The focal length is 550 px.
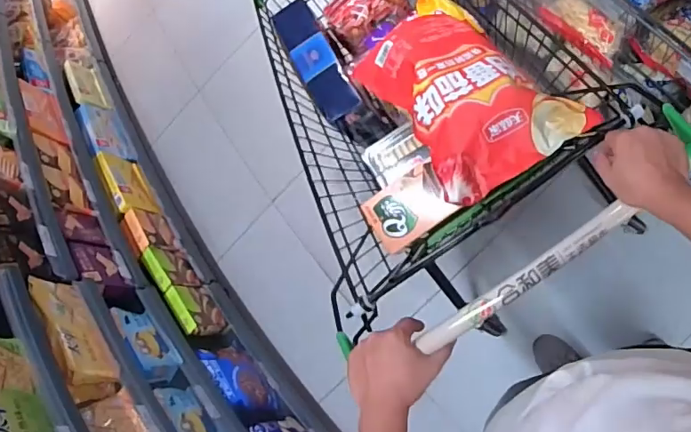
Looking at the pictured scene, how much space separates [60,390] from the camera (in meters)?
0.969

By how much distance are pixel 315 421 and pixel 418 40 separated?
3.736 feet

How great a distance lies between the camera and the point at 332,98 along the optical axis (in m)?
1.052

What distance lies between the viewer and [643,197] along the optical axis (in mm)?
519

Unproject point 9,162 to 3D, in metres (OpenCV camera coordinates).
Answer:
(-0.975, -0.114, 1.340)

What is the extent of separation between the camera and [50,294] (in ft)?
3.835

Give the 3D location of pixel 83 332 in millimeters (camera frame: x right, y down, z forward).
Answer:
(-631, 279, 1168)

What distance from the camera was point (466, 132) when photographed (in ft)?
2.652

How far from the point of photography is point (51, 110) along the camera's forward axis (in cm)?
172.0

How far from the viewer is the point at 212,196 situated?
1.979m

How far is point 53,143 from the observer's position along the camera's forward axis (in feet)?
5.279

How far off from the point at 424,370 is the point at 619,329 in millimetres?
958

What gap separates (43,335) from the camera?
105.1cm

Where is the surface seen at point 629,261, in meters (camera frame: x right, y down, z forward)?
(0.733, 0.134, 1.292)

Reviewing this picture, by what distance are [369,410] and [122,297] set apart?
3.444 feet
